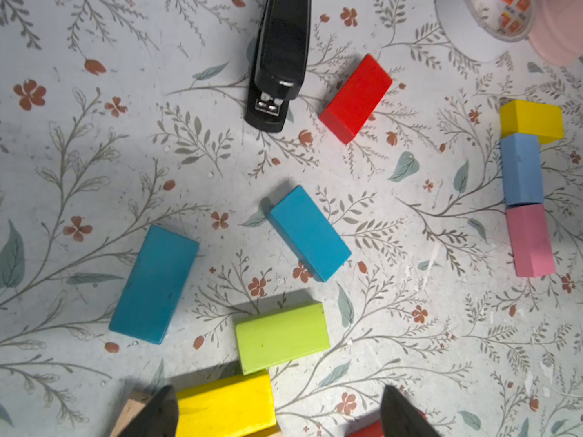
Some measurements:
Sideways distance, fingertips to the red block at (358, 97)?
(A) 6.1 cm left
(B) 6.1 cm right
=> B
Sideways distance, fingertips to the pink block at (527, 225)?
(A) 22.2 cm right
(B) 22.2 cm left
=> A
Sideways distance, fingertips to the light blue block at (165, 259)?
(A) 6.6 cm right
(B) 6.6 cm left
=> B
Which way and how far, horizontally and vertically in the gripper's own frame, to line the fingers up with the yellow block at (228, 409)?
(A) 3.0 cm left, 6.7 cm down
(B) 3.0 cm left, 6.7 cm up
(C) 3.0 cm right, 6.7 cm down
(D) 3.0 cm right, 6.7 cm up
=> A
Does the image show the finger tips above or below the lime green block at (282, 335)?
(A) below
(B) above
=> A
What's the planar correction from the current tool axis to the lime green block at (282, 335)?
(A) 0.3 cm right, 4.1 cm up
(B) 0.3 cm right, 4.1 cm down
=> B
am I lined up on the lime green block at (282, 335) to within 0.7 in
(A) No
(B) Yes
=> A
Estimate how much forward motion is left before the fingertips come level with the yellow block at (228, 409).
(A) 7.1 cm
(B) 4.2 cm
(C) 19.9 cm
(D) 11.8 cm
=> B
